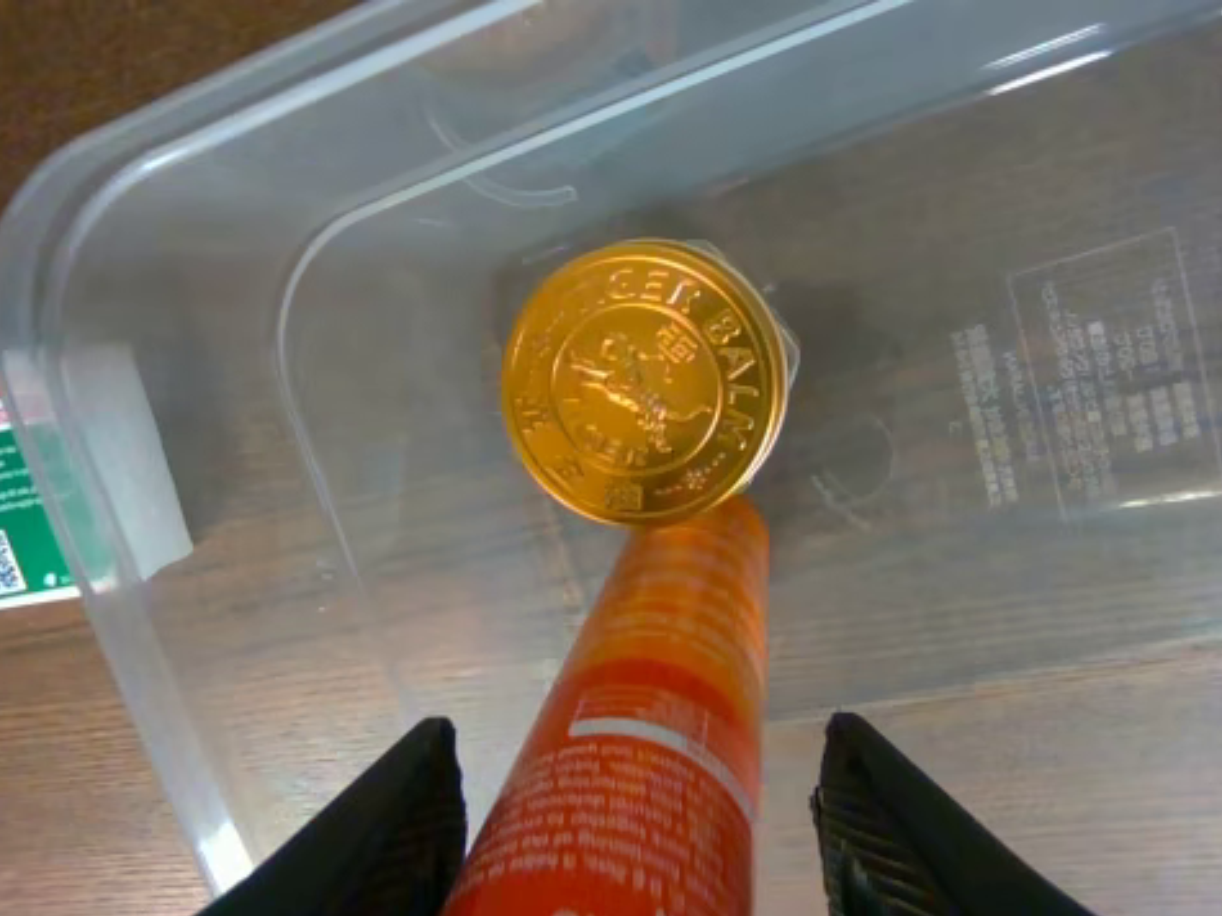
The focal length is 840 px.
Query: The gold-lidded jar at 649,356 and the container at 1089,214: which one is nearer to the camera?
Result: the gold-lidded jar
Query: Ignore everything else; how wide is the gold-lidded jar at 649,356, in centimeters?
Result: 4.1 centimeters
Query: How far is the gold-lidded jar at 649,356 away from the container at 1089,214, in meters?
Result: 0.094 meters
